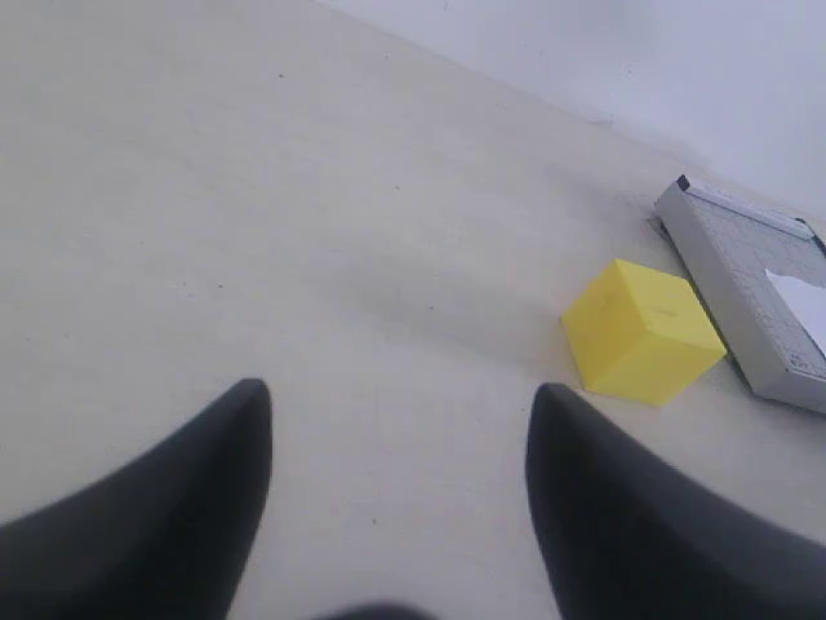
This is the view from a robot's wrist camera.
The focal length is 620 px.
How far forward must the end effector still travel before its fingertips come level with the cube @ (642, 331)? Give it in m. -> approximately 0.215 m
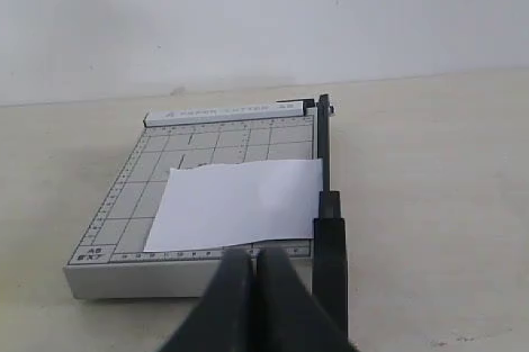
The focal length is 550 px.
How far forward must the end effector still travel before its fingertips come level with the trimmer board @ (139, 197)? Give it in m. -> approximately 0.312 m
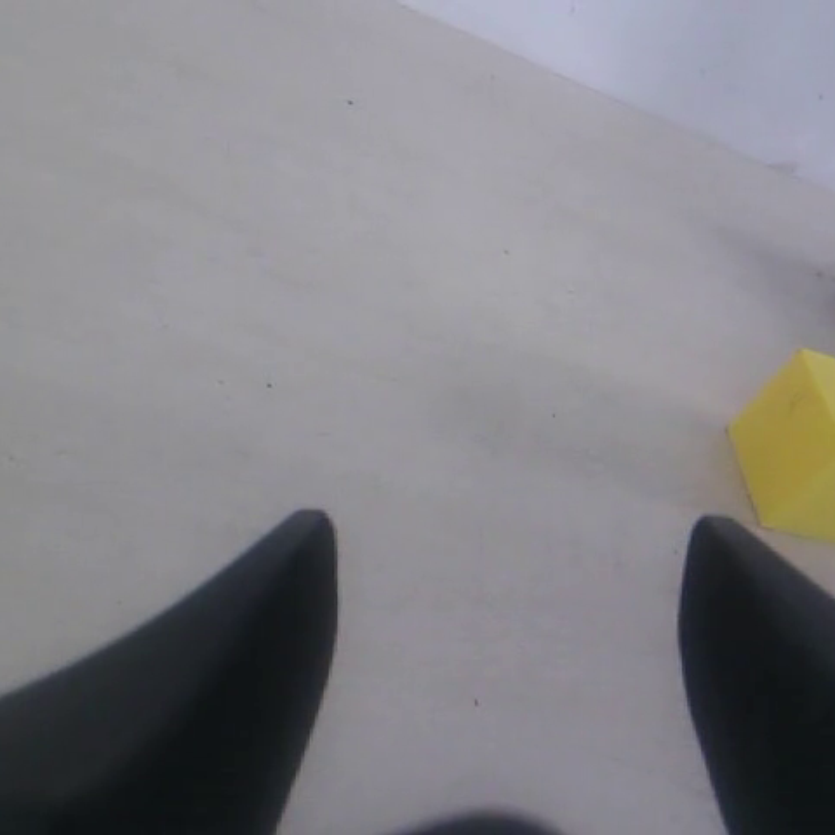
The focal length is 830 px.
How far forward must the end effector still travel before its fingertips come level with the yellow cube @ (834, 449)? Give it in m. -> approximately 0.216 m
